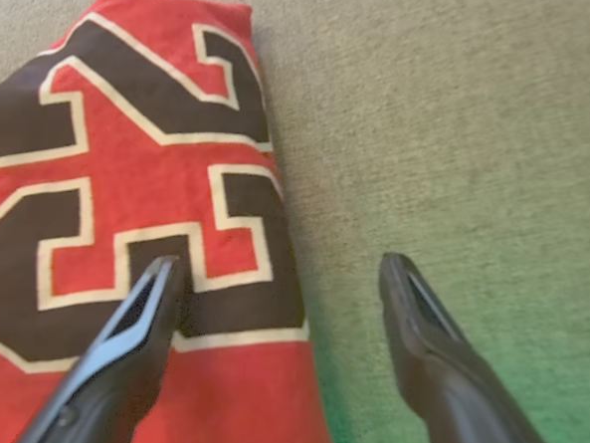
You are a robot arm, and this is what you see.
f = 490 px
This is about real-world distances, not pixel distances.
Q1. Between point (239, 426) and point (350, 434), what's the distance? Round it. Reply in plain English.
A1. The Euclidean distance from point (239, 426) to point (350, 434) measures 0.03 m.

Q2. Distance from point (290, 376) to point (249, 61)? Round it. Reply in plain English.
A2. The direct distance between point (249, 61) and point (290, 376) works out to 0.09 m.

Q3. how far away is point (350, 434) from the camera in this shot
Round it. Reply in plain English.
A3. The scene depth at point (350, 434) is 0.11 m.

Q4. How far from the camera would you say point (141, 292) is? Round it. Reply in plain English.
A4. The z-distance from the camera to point (141, 292) is 0.10 m.

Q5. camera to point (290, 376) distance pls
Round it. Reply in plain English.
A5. In this image, the depth of point (290, 376) is roughly 0.10 m.

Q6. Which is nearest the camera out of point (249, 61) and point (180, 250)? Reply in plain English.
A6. Looking at point (249, 61) and point (180, 250), the camera sits closer to point (180, 250).

